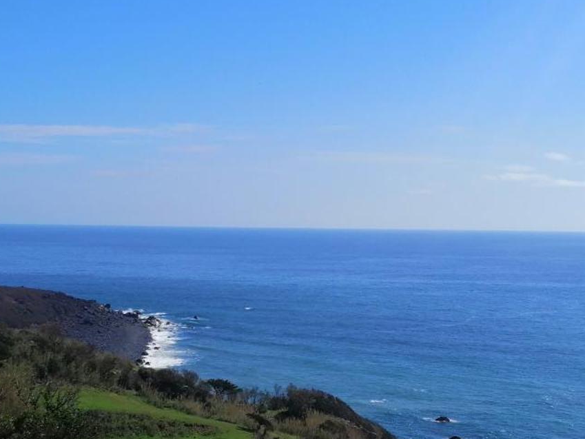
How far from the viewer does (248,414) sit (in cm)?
5911

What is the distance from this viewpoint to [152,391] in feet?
204

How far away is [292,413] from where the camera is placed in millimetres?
60837

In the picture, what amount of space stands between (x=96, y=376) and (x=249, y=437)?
17371mm

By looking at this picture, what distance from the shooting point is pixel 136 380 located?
212 ft

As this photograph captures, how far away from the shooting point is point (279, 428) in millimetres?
55583

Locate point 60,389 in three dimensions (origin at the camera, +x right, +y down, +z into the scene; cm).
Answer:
(-1006, 739, 3318)

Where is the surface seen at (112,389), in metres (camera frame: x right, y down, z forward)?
(-13.83, 13.17, 58.96)

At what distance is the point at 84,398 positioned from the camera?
49.7 metres

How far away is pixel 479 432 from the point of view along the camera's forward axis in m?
66.8

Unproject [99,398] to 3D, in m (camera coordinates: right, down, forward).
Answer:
(-13.03, 12.17, 51.73)

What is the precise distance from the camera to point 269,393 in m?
74.9

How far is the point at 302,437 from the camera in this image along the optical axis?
50886mm

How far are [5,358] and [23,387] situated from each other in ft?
46.6

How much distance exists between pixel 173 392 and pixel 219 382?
7667 millimetres
